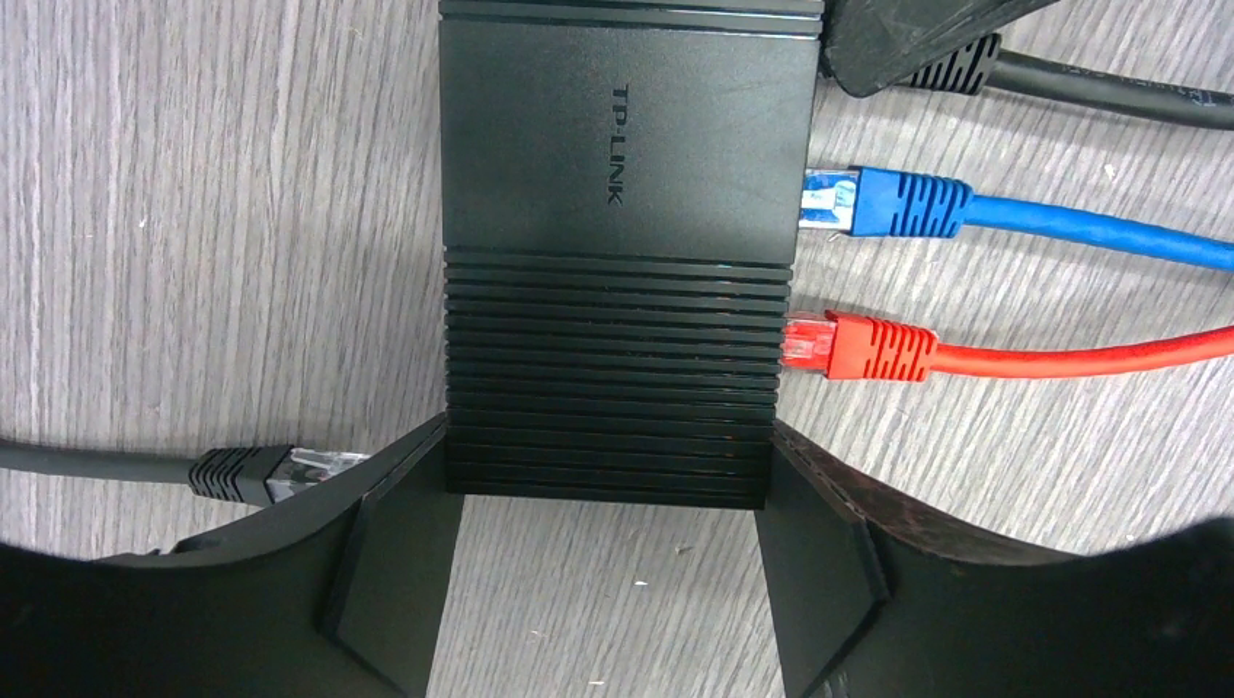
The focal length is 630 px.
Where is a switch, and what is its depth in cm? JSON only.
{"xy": [626, 218], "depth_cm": 11.2}
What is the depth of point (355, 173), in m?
0.14
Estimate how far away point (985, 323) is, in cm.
14.4
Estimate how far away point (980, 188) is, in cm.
13.6
